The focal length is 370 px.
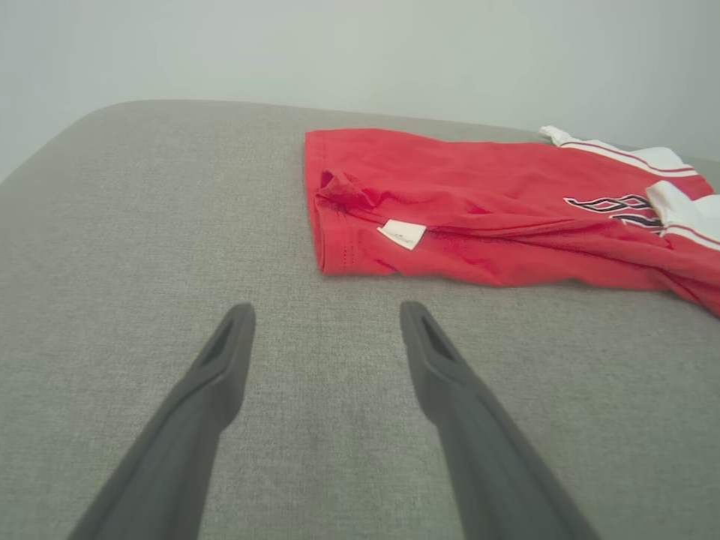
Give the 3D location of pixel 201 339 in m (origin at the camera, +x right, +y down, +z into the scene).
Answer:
(-0.084, 0.037, 0.189)

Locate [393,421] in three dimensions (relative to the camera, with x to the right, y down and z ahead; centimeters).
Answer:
(1.6, 7.5, 17.8)

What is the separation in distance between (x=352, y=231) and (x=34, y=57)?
28.44 inches

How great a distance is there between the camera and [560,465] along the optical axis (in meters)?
0.18

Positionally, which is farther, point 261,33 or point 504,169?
point 261,33

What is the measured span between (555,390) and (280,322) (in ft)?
0.51

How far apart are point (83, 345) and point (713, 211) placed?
0.48 metres

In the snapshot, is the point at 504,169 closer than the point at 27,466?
No

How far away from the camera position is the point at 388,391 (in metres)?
0.19

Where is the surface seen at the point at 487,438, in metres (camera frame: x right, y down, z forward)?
(0.022, 0.029, 0.064)

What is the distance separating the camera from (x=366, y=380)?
7.41 inches

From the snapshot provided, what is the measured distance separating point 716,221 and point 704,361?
0.484ft

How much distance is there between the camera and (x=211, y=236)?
242mm

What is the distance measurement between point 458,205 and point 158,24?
22.89 inches

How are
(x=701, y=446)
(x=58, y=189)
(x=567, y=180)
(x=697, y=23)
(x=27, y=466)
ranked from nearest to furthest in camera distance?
(x=27, y=466)
(x=701, y=446)
(x=58, y=189)
(x=567, y=180)
(x=697, y=23)

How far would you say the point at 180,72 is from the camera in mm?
591

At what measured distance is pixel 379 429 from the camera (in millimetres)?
174

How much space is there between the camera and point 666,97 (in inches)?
24.45

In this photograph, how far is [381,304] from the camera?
221 millimetres

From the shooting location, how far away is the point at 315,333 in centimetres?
20.1

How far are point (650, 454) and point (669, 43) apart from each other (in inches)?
26.00

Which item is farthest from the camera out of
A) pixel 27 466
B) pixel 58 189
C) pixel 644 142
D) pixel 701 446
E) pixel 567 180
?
pixel 644 142

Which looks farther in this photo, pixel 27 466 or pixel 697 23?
pixel 697 23
